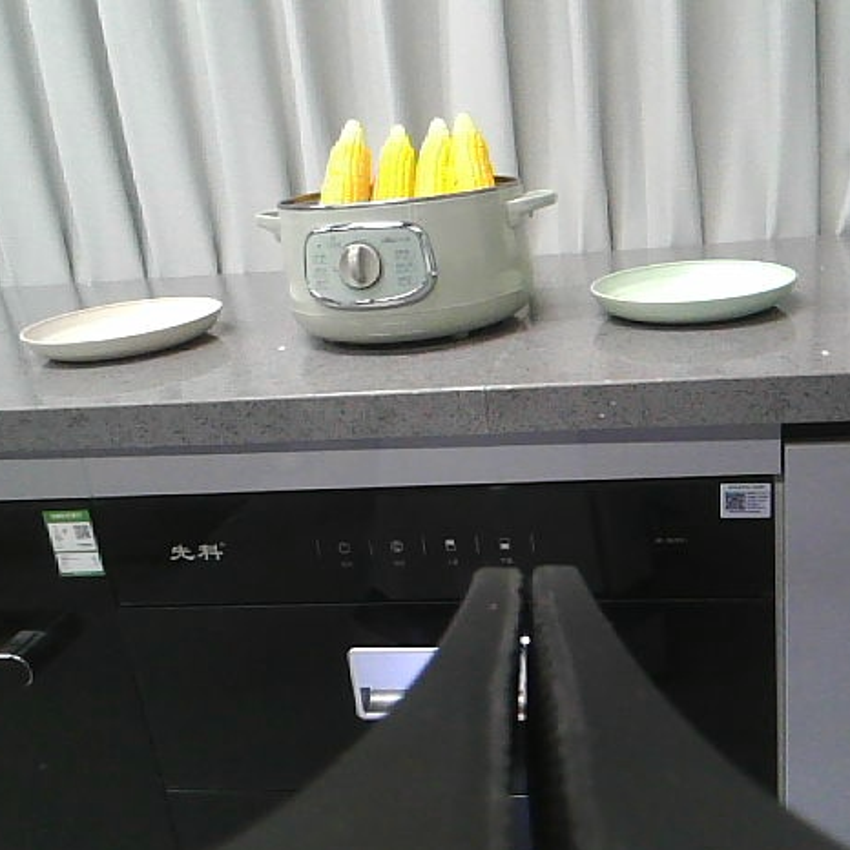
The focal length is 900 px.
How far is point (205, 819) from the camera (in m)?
0.906
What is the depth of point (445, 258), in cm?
84.8
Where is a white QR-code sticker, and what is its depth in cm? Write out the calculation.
Pixel: (741, 500)
Edges: (721, 500), (770, 500)
Span in pixels = 770 − 721 = 49 px
Actual span ≈ 4.0 cm
Distance from the camera = focal length × actual span / span in pixels = 900 × 4.0 / 49 = 73.5 cm
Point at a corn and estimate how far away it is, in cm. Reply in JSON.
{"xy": [396, 155], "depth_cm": 97.0}
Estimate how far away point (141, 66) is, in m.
1.292
